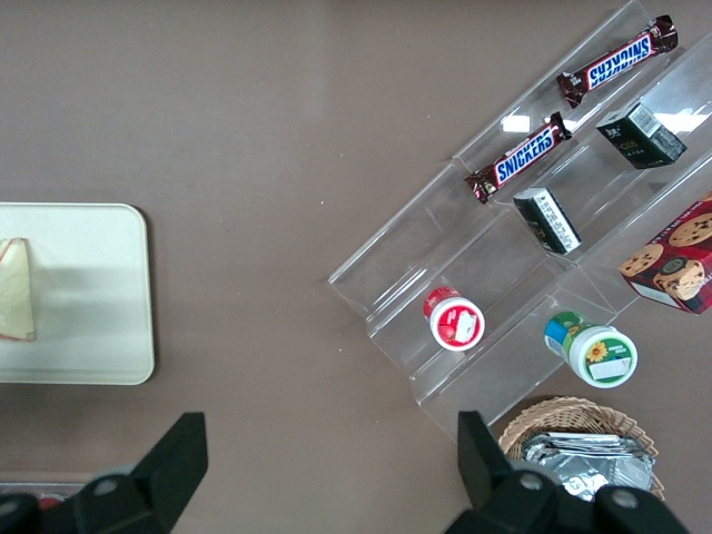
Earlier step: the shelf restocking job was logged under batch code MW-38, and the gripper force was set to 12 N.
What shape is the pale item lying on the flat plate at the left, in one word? Triangular
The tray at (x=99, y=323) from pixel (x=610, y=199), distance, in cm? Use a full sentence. The tray at (x=99, y=323) and pixel (x=610, y=199) sit about 71.4 centimeters from each other.
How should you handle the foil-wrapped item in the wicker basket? Grip it gently so the thin, crinkly foil doesn't tear or get crushed.
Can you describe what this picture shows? Your black gripper jaws are above a grey-brown surface with a clear stepped rack holding chocolate bars, small boxes and tubs, a wicker basket with a foil packet, and a pale tray with a sandwich-like wedge.
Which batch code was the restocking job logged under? Batch code MW-38
